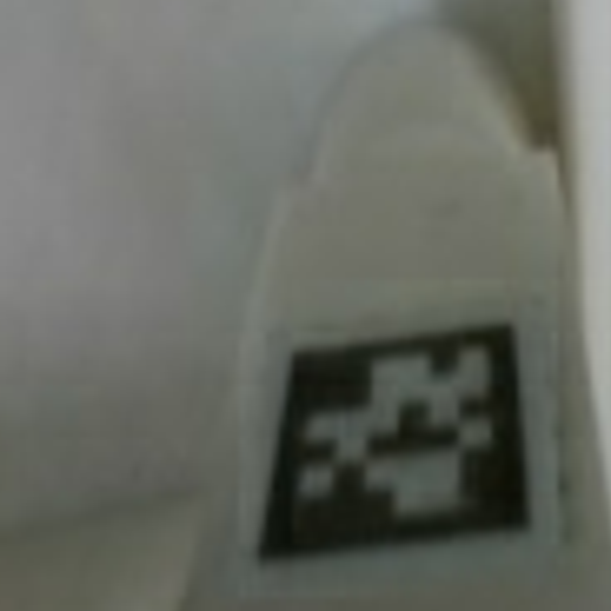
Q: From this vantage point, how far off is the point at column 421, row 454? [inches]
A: approx. 3.4 in
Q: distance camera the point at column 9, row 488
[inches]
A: approx. 6.5 in
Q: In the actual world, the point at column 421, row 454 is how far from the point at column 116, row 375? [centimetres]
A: approx. 8.3 cm
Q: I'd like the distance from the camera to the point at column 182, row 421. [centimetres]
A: approx. 16.0 cm
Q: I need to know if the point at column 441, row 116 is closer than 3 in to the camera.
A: no
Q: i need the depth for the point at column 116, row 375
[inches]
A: approx. 6.3 in
